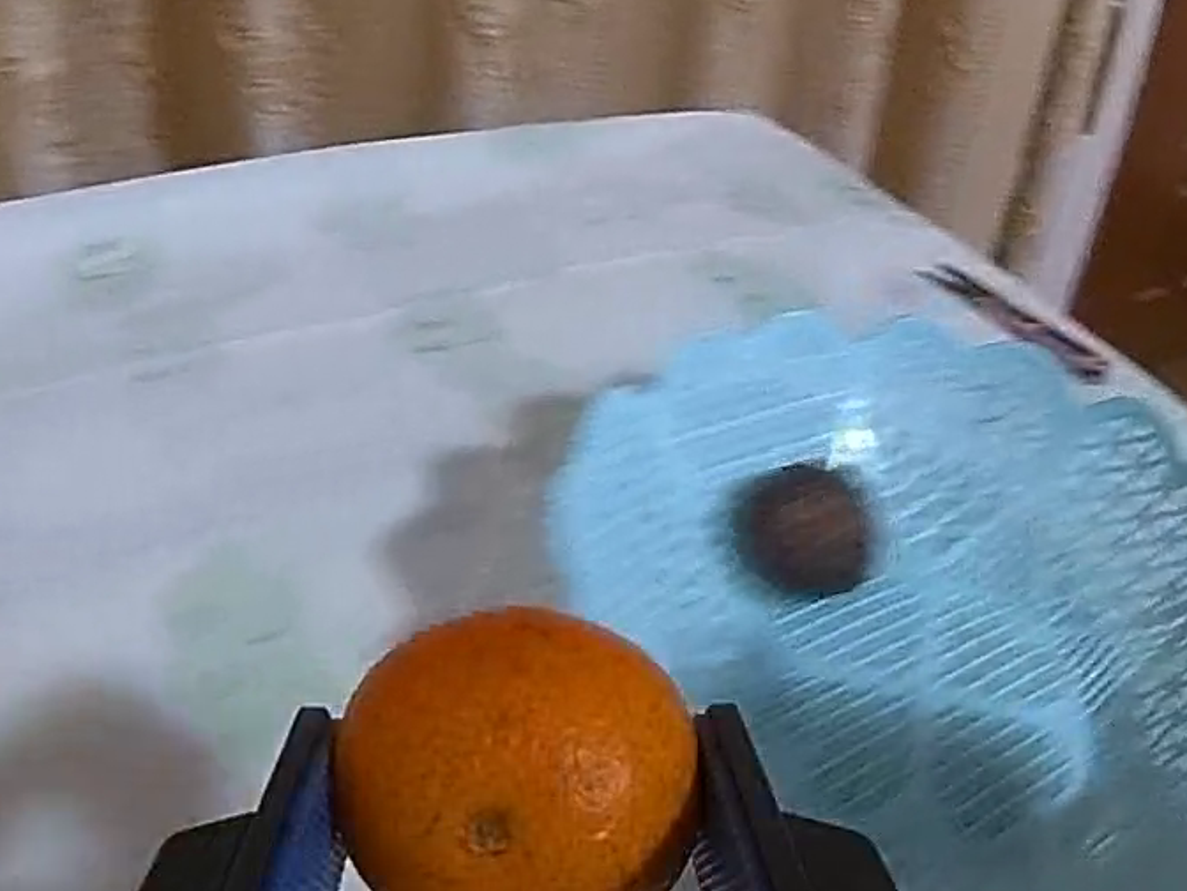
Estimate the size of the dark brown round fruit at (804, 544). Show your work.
Real size ~ 3.9 cm
Edges: (785, 468), (818, 598)
Apparent size = sqrt((818 - 785)**2 + (598 - 468)**2) = 134 px
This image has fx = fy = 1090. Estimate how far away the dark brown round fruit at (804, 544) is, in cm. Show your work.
Distance = focal length * real size / apparent size = 1090 * 3.9 / 134 = 31.7 cm
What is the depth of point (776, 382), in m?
0.326
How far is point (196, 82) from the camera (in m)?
0.654
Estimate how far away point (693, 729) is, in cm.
11.2
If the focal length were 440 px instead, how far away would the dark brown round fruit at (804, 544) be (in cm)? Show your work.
Distance = focal length * real size / apparent size = 440 * 3.9 / 134 = 12.8 cm
